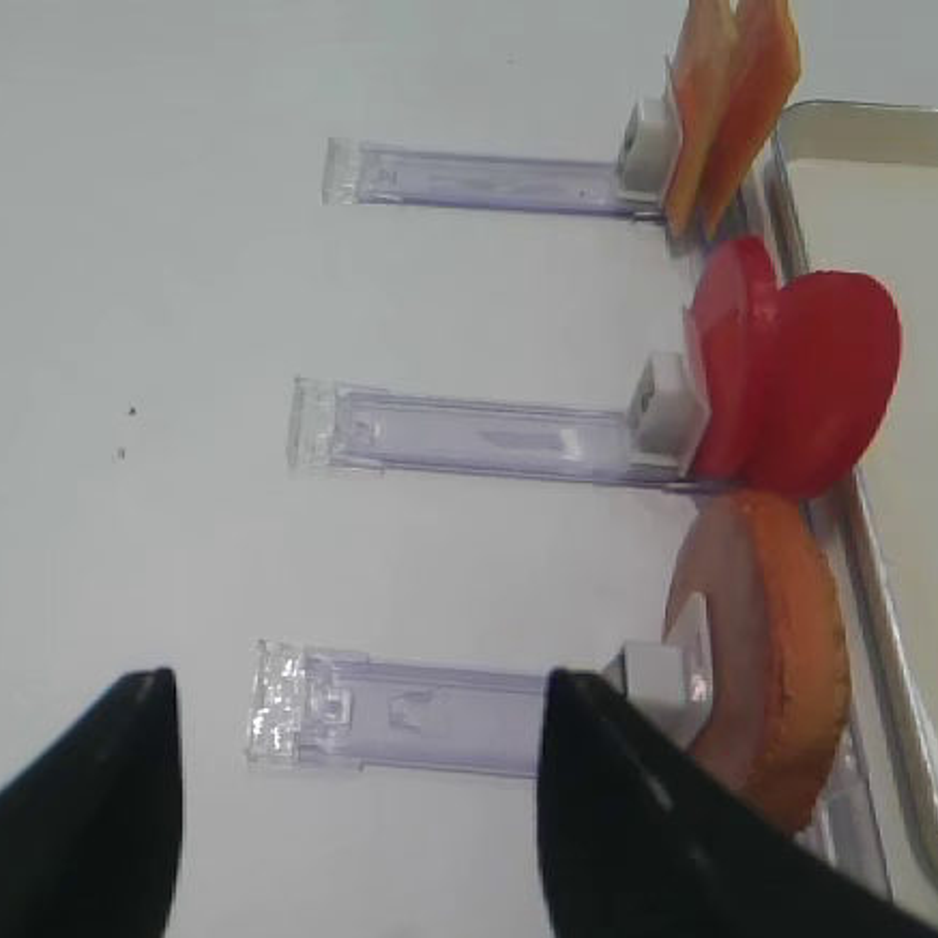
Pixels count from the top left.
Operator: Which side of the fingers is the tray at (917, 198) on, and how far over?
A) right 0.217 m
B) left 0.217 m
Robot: A
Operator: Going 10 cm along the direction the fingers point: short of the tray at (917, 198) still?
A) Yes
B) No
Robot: A
